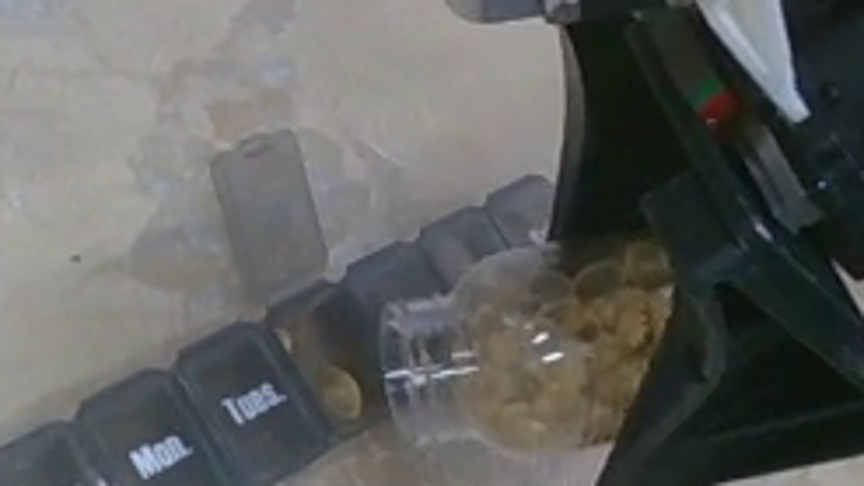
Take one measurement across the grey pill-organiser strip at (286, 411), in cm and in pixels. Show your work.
Physical size ~ 3.9 cm
Edges: (239, 322), (313, 461)
Apparent size = sqrt((313 - 239)**2 + (461 - 322)**2) = 157 px
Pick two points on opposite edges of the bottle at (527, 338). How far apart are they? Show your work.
Physical size ~ 4.8 cm
Edges: (520, 251), (536, 449)
Apparent size = sqrt((536 - 520)**2 + (449 - 251)**2) = 199 px
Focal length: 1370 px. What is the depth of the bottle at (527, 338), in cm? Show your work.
Depth = focal length * physical size / apparent size = 1370 * 4.8 / 199 = 33.0 cm
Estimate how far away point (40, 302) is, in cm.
33.6
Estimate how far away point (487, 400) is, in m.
0.313
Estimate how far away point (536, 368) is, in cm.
30.9
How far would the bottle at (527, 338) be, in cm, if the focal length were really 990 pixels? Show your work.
Depth = focal length * physical size / apparent size = 990 * 4.8 / 199 = 23.9 cm
